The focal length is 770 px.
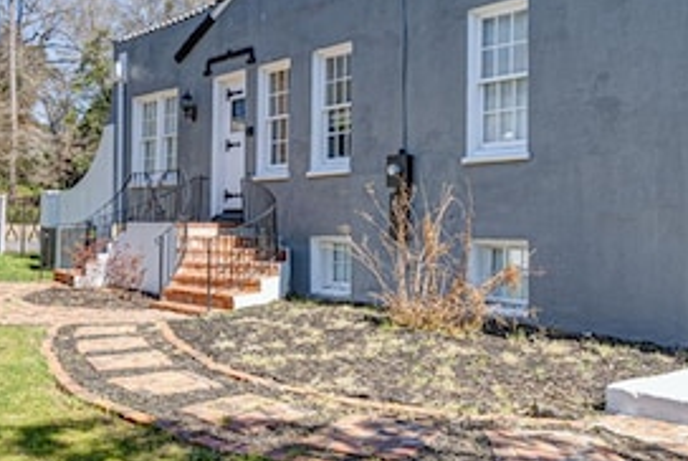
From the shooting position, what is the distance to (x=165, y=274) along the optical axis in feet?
36.1

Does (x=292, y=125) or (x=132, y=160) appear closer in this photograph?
(x=292, y=125)

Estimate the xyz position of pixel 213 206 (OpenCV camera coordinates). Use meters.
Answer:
(-2.19, -0.43, 12.73)

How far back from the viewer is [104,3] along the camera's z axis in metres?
29.8

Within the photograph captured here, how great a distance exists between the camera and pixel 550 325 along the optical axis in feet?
27.0

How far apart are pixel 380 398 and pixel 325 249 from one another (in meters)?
5.56

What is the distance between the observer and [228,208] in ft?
41.3

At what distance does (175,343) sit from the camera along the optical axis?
24.2 ft

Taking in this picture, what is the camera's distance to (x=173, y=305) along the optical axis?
9.88 meters

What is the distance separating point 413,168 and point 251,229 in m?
3.19

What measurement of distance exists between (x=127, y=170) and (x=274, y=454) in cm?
1175

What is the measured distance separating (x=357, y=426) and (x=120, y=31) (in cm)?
2835

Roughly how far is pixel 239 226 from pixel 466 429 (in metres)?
7.28

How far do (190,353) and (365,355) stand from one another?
1543 mm

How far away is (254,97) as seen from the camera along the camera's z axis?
11925 mm

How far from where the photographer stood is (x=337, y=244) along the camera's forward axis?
10742mm

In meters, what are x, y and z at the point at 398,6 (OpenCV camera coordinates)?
(0.68, -2.89, 9.71)

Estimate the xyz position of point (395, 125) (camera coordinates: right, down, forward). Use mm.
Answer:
(629, -1357, 9756)

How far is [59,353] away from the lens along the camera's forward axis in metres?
6.80
